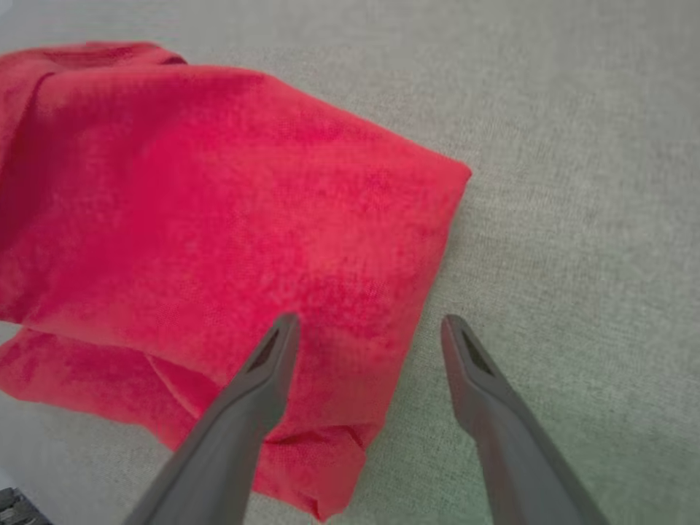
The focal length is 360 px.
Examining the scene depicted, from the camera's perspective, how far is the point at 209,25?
261mm

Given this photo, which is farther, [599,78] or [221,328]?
[599,78]

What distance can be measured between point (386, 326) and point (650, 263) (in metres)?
0.10

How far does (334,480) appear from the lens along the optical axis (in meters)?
0.12

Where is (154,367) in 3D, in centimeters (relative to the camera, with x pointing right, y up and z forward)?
(-7.7, -4.2, 14.6)

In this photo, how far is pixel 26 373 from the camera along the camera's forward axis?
0.562ft

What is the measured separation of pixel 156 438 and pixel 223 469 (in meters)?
0.13

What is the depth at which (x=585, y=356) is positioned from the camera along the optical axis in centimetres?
12.7

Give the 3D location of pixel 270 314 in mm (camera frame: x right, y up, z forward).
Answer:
(-27, -18, 127)

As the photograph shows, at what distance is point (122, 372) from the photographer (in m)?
0.16

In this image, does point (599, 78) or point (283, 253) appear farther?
point (599, 78)

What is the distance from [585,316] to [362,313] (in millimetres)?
84

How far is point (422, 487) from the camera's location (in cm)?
12.7

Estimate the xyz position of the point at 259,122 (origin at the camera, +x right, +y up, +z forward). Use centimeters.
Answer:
(-3.4, 5.2, 13.7)

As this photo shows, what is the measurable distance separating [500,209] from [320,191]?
7.8 centimetres

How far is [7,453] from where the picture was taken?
19.0 centimetres

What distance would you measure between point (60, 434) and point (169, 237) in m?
0.13

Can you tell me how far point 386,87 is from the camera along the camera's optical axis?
0.19 meters

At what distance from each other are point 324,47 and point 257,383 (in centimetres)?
20.9

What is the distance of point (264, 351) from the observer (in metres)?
0.09
